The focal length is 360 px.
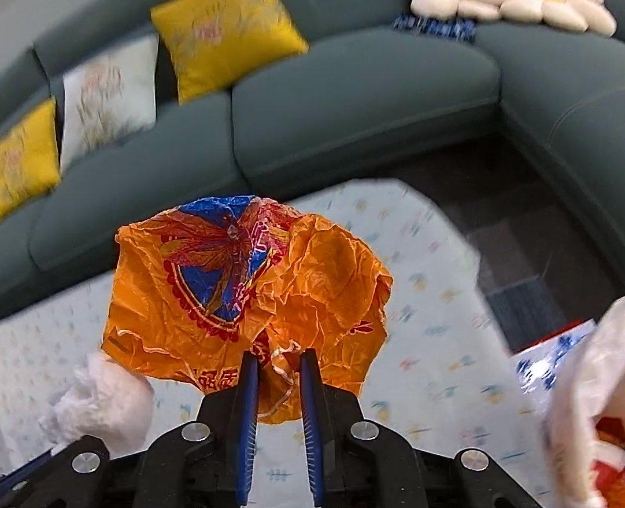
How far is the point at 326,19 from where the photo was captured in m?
1.03

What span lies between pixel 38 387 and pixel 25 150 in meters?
1.05

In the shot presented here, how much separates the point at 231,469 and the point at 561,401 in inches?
11.50

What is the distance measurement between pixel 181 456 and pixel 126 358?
0.08 m

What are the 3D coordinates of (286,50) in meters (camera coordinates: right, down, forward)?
(-0.065, -0.609, 0.948)

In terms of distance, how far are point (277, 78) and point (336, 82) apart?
0.18 m

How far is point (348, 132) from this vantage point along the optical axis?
77.8 cm

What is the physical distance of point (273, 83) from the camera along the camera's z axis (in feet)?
2.88

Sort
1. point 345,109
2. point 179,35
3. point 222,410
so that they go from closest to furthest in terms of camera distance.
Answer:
point 222,410
point 345,109
point 179,35

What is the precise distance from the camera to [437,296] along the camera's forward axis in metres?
0.34

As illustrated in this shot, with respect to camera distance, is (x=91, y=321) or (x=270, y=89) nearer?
(x=91, y=321)

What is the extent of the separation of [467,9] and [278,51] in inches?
25.78

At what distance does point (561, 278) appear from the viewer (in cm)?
74.0

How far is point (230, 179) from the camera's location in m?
0.81

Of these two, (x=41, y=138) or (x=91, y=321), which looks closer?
(x=91, y=321)

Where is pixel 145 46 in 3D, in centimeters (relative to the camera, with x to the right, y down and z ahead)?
(-54.5, -71.8, 97.7)

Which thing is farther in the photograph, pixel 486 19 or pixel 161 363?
pixel 486 19

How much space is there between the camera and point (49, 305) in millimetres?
498

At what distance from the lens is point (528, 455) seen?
0.22 meters

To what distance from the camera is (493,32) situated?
2.656 ft

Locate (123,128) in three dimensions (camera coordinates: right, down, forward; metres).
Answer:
(-0.558, -0.388, 0.928)

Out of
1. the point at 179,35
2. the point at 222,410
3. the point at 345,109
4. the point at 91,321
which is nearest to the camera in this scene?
the point at 222,410

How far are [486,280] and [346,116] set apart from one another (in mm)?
509
